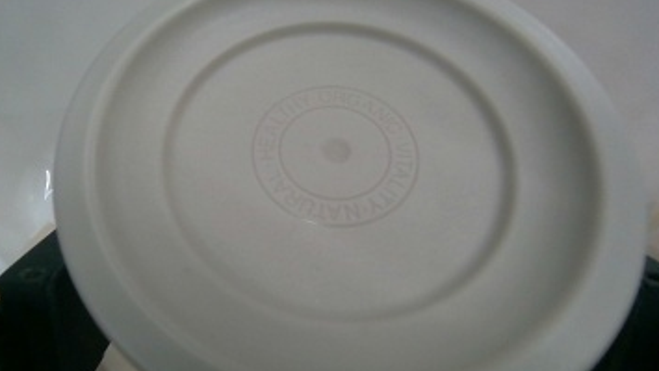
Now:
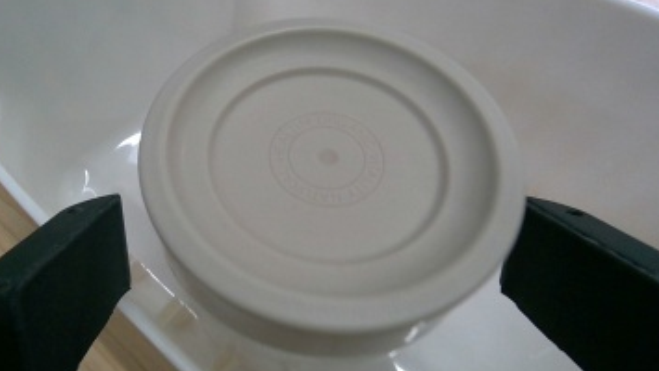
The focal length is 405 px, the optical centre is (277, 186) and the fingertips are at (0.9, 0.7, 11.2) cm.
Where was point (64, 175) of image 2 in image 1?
[20, 177]
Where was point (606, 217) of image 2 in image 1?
out of view
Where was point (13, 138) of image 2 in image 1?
out of view
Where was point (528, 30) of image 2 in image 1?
out of view
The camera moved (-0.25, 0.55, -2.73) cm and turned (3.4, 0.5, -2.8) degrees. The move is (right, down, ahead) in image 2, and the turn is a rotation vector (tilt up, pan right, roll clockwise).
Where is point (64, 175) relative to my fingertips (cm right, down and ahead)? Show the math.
Match in image 1: (20, 177)
Lens distortion: small
With the camera's turn undone = (20, 177) rotated by (-3.4, -0.5, 2.8) degrees = (15, 188)
Parallax in x = 15 - 64 = -49 px
Pixels from centre = 15 - 277 = -262 px
Depth = (focal length * move right - pixels from centre * move ahead) / parallax = (405 * (-0.25) - (-262) * (-2.73)) / (-49) = (-101.25 - 715.26) / (-49) = -816.51 / (-49) = 16.7 cm
Right of the camera = (x - centre x) * depth / focal length = (64 - 277) * 16.7 / 405 = -8.8 cm
Down from the camera = (y - centre y) * depth / focal length = (175 - 186) * 16.7 / 405 = -0.5 cm
Offset = (right, down, depth) - fingertips = (-8.8, -0.5, 16.7) - (0.9, 0.7, 11.2) = (-9.7, -1.2, 5.5) cm
Would the fingertips close on that exact spot? no
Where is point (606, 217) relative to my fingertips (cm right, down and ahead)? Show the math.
Match in image 1: out of view, so can't triangulate
Depth by eye: about 14.6 cm
Right of the camera = (x - centre x) * depth / focal length = (606 - 277) * 14.6 / 405 = 11.9 cm
Down from the camera = (y - centre y) * depth / focal length = (217 - 186) * 14.6 / 405 = 1.1 cm
Offset = (right, down, depth) - fingertips = (11.9, 1.1, 14.6) - (0.9, 0.7, 11.2) = (11.0, 0.4, 3.4) cm
Would the fingertips close on that exact spot? no
